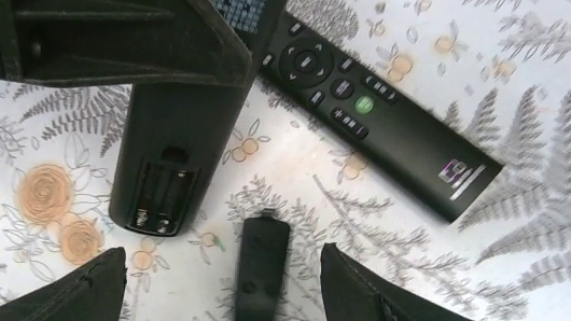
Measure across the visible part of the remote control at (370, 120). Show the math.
Actual span ≈ 3.6 cm
Edge pixels: (353, 145), (394, 88)
Apparent span = √((394 - 353)² + (145 - 88)²) = 70 px
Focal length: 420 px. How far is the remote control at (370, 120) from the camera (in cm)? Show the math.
Distance from the camera = focal length · actual span / apparent span = 420 · 3.6 / 70 = 21.6 cm
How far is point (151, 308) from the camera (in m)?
0.24
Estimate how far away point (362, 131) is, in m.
0.22
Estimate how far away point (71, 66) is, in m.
0.14
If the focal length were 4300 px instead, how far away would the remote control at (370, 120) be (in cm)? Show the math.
Distance from the camera = focal length · actual span / apparent span = 4300 · 3.6 / 70 = 221.1 cm
